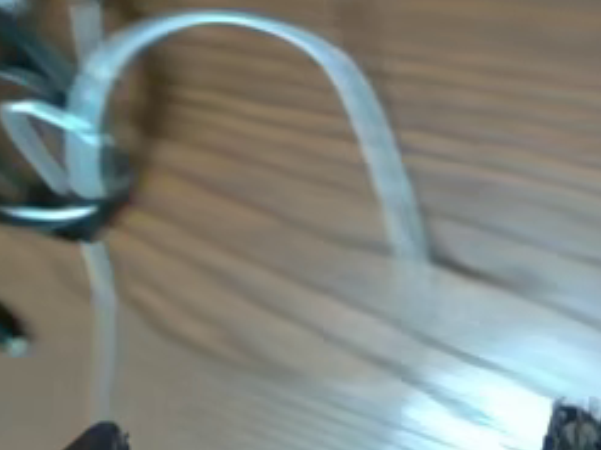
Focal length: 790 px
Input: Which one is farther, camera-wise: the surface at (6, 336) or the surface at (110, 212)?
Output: The surface at (6, 336)
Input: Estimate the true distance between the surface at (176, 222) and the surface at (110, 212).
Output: 33 mm
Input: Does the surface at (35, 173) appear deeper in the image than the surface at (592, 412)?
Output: Yes
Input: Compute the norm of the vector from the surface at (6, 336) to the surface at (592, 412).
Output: 252 mm
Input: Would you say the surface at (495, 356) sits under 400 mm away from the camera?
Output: Yes
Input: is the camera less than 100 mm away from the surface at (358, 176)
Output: No
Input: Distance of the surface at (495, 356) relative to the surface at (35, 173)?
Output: 201 mm
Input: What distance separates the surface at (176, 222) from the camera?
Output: 285 mm
